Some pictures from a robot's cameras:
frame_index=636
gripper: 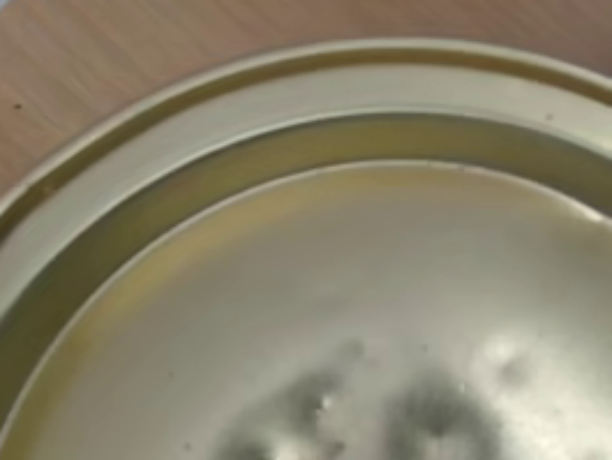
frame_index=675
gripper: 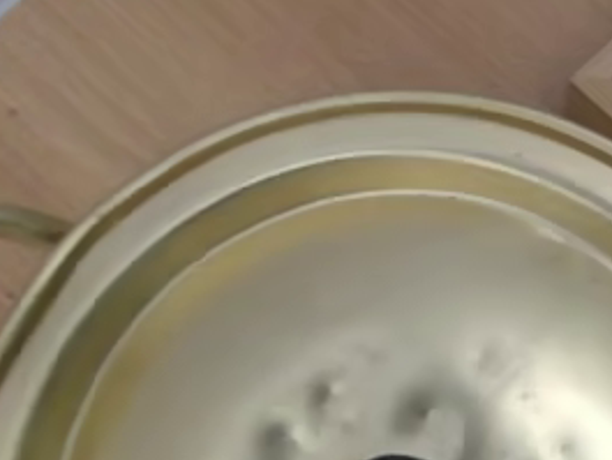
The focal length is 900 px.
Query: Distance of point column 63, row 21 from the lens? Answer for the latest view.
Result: 293 mm.
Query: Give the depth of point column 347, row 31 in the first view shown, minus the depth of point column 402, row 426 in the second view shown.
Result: 82 mm.
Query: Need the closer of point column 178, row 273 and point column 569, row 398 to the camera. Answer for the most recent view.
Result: Point column 569, row 398.
